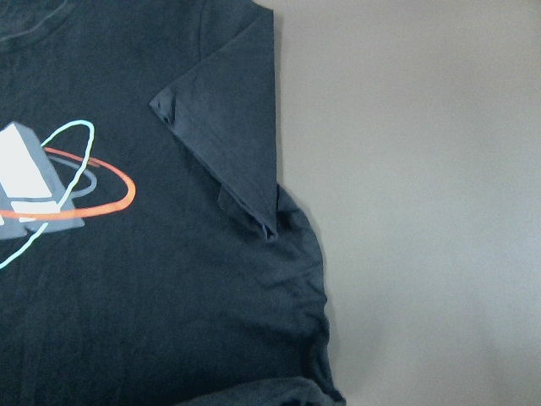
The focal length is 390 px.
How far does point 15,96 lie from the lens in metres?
0.39

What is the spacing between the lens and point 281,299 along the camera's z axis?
345mm

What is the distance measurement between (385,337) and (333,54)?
29.3cm

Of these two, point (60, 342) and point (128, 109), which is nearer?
point (60, 342)

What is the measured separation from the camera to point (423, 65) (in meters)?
0.42

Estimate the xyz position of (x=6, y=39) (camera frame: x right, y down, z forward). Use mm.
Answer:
(-278, -170, 407)

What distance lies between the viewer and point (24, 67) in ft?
1.31

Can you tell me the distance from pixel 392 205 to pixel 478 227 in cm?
8.4

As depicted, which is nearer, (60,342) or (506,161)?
(60,342)

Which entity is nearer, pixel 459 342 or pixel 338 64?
pixel 459 342

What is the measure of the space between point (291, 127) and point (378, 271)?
6.57 inches

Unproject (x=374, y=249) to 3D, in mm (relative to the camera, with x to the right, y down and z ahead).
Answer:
(98, 46, 370)

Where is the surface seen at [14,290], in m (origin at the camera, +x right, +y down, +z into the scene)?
(-0.229, 0.079, 0.348)

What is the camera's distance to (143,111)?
396mm

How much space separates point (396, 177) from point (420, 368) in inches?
6.98

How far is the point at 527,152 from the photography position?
394 millimetres

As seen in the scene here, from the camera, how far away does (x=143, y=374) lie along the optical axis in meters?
0.33

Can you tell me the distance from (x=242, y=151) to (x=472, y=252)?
9.40 inches

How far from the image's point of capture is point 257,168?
0.37 metres

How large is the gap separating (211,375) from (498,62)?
429mm

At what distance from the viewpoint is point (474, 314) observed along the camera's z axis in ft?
1.17
